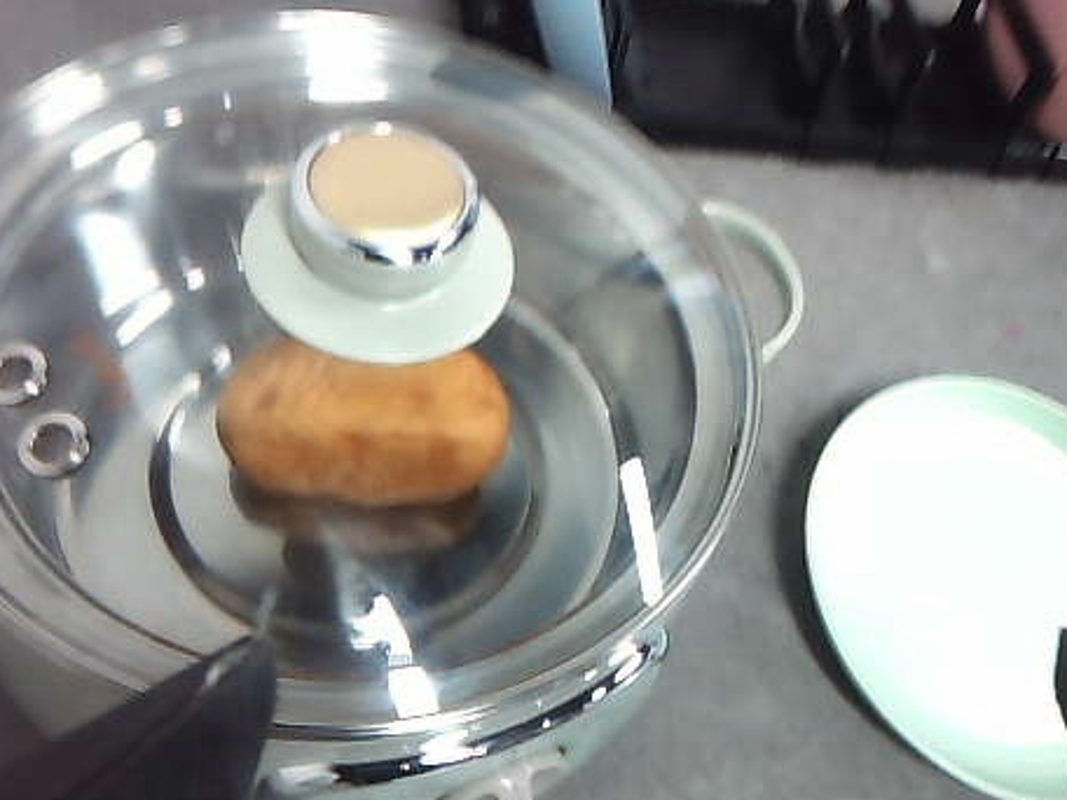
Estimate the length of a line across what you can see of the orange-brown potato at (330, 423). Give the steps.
True size: about 9.4 cm
Endpoints: (215, 416), (510, 434)
Apparent size = sqrt((510 - 215)^2 + (434 - 416)^2) = 296 px
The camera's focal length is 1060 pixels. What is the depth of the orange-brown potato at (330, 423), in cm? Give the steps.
Depth = focal length * true size / apparent size = 1060 * 9.4 / 296 = 33.7 cm
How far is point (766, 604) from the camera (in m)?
0.46
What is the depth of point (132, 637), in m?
0.26
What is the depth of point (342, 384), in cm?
33.9
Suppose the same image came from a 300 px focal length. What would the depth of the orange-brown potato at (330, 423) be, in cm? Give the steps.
Depth = focal length * true size / apparent size = 300 * 9.4 / 296 = 9.5 cm
